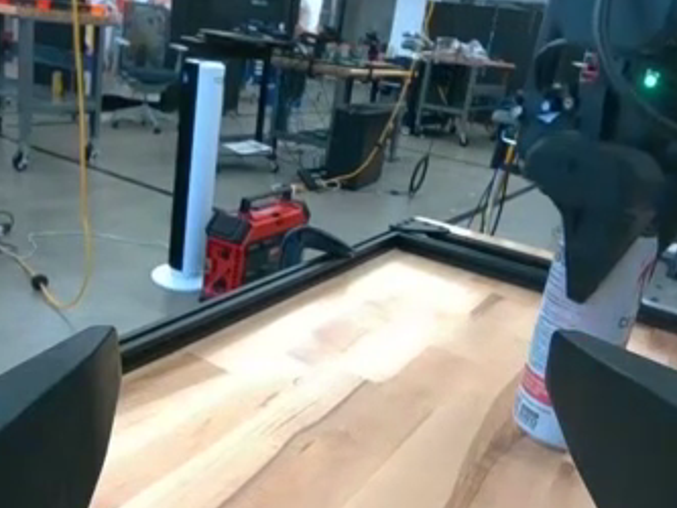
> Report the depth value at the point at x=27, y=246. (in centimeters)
The point at x=27, y=246 lies at roughly 273.5 centimeters from the camera.
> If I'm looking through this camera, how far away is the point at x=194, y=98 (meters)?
Along the camera's viewing axis, the point at x=194, y=98 is 2.490 meters out.
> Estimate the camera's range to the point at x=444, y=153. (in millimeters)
The camera is separated from the point at x=444, y=153 by 5366 millimeters.
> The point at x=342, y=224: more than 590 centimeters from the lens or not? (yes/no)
no
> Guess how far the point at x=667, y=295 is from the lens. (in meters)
Looking through the camera, the point at x=667, y=295 is about 0.760 meters away.
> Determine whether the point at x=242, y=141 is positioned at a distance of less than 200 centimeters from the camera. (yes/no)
no
